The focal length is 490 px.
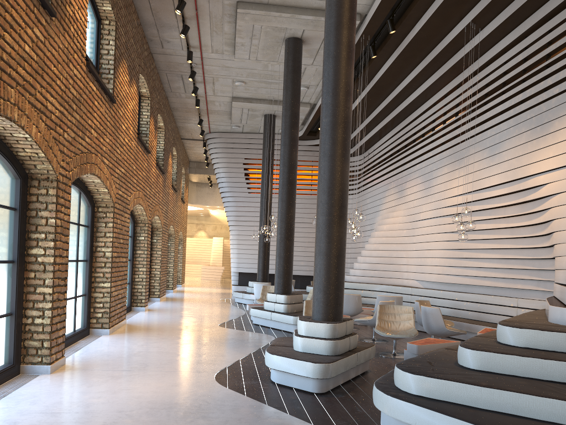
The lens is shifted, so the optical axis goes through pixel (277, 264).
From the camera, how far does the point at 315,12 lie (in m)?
9.16

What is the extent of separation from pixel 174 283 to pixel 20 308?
1413 cm

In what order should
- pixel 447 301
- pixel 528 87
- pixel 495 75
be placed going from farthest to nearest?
pixel 447 301 > pixel 495 75 > pixel 528 87

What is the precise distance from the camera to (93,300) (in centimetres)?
830

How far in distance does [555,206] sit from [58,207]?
6629 mm

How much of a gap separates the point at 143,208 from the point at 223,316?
10.4 ft

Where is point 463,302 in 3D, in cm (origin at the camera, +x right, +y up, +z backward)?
(384, -78, -1006)

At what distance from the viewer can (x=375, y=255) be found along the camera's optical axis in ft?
43.3

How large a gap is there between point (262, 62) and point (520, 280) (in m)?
7.38

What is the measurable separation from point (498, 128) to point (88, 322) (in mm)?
7783

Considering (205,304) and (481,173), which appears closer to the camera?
(481,173)

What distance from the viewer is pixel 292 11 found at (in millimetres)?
9103

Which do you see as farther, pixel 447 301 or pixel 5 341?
pixel 447 301

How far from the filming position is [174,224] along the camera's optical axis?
60.1 ft

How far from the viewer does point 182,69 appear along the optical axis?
12.4 meters

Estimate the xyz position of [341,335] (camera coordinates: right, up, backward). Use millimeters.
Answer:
(743, -816, -5663)

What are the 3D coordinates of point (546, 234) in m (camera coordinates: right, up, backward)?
(4.20, 0.48, -7.58)

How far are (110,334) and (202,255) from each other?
93.6 feet

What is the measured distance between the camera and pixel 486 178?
28.9 feet

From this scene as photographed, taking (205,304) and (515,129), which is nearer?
(515,129)

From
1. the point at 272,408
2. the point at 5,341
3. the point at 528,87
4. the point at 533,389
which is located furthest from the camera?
the point at 528,87

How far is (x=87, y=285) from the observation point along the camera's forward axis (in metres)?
8.12

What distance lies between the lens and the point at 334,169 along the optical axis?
223 inches
